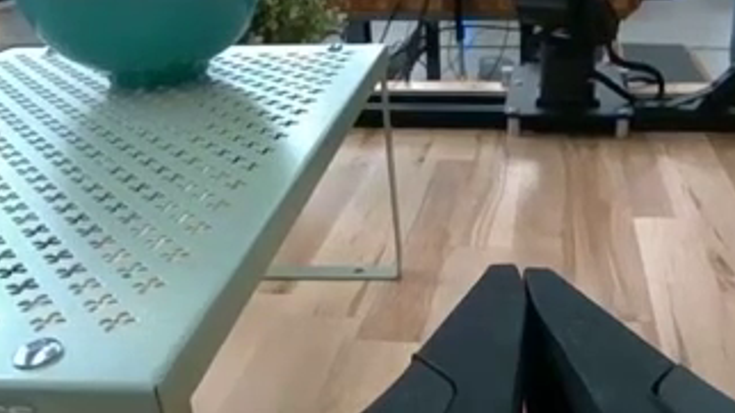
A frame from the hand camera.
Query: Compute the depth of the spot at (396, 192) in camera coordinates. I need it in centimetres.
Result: approximately 61.6 centimetres
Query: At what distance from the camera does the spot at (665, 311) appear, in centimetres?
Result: approximately 42.9 centimetres
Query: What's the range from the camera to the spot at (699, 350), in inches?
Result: approximately 15.4 inches
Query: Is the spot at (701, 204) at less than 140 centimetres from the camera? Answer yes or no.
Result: yes
